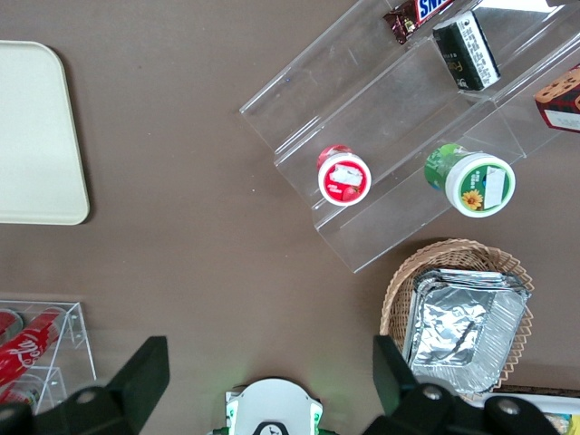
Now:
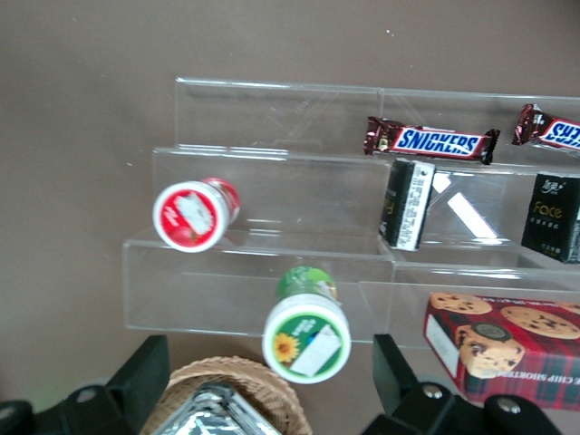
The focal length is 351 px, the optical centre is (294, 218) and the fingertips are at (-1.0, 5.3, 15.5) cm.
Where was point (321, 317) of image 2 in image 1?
[480, 166]
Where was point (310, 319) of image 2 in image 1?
[475, 172]
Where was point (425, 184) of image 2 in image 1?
[473, 29]
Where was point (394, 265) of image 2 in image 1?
[493, 100]
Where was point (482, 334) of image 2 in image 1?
out of view
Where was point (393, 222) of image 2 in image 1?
[469, 73]
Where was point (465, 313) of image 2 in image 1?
[572, 87]
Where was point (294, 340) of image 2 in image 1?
[474, 191]
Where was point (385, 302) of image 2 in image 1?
[504, 128]
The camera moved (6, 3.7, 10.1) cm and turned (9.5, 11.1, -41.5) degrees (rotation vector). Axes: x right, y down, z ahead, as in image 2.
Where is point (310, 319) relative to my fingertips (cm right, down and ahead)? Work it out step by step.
Same point in image 1: (475, 172)
Lens distortion: small
With the camera's turn undone = (475, 172) rotated by (-9.5, -11.1, 41.5) degrees = (370, 328)
Parallax in x = 370 - 310 = 60 px
Pixels from centre = 370 - 294 = 76 px
Depth = (focal length * move right - pixels from centre * move ahead) / parallax = (351 * 6 - 76 * 10.1) / 60 = (2106 - 767.6) / 60 = 1338.4 / 60 = 22.3 cm
Right of the camera = (x - centre x) * depth / focal length = (310 - 294) * 22.3 / 351 = 1.0 cm
Down from the camera = (y - centre y) * depth / focal length = (319 - 218) * 22.3 / 351 = 6.4 cm
From the fingertips = (right, down, depth) - fingertips = (1.0, 6.4, 22.3) - (-1.0, 5.3, 15.5) = (2.0, 1.1, 6.8) cm
If I closed now, would that point be between the fingertips? no
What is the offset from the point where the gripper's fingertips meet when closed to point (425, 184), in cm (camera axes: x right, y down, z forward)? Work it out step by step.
Same point in image 1: (473, 29)
Lens distortion: small
With the camera's turn undone = (473, 29) rotated by (-9.5, -11.1, 41.5) degrees = (443, 227)
Parallax in y = 227 - 184 = 43 px
Pixels from centre = 227 - 218 = 9 px
Depth = (focal length * move down - pixels from centre * move ahead) / parallax = (351 * 3.7 - 9 * 10.1) / 43 = (1298.7 - 90.9) / 43 = 1207.8 / 43 = 28.1 cm
Right of the camera = (x - centre x) * depth / focal length = (425 - 294) * 28.1 / 351 = 10.5 cm
Down from the camera = (y - centre y) * depth / focal length = (184 - 218) * 28.1 / 351 = -2.7 cm
From the fingertips = (right, down, depth) - fingertips = (10.5, -2.7, 28.1) - (-1.0, 5.3, 15.5) = (11.5, -8.0, 12.6) cm
If I closed now, would that point be between the fingertips? no
